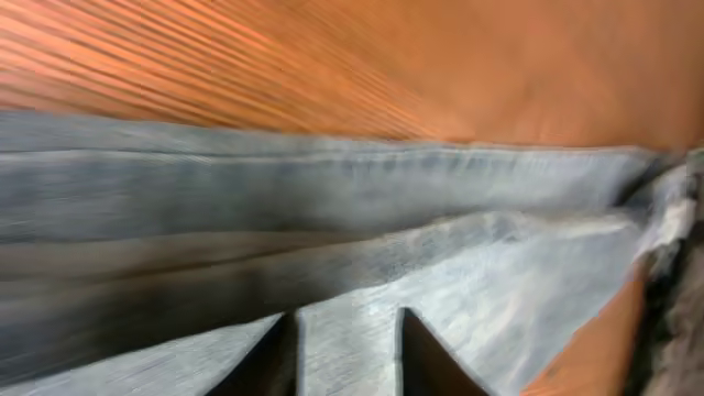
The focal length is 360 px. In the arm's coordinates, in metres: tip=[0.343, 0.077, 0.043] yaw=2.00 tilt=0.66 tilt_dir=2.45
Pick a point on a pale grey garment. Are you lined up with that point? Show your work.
Pale grey garment: at (216, 226)
Going straight down, the gripper lands at: (266, 260)
Offset right in the image: about -0.018 m
Offset up in the image: about 0.017 m
Image right, in the arm's axes = (cos(yaw), sin(yaw)) = (cos(2.00), sin(2.00)) = (-0.416, 0.909)
Image up, in the arm's axes = (-sin(yaw), cos(yaw)) = (-0.909, -0.416)
Move = offset right * image right + offset up * image up = -0.018 * (-0.416, 0.909) + 0.017 * (-0.909, -0.416) = (-0.008, -0.023) m
Goal = tip + move = (0.343, 0.077) + (-0.008, -0.023) = (0.335, 0.054) m
Length of the move = sqrt((-0.008)^2 + (-0.023)^2) = 0.024 m
Lined up (within 0.02 m)? 0.024 >= 0.02, so no
